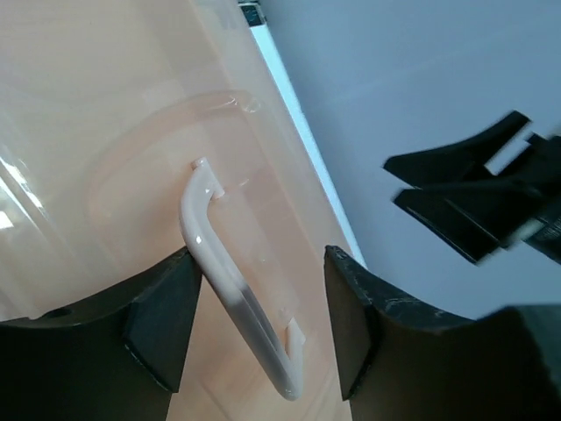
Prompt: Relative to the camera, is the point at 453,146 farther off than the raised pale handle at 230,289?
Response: yes

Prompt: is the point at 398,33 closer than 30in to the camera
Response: yes

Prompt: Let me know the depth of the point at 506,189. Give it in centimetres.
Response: 23.9

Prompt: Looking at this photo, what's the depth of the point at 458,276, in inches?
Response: 28.6

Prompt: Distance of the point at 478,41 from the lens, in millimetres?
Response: 511

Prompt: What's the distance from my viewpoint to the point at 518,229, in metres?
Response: 0.246

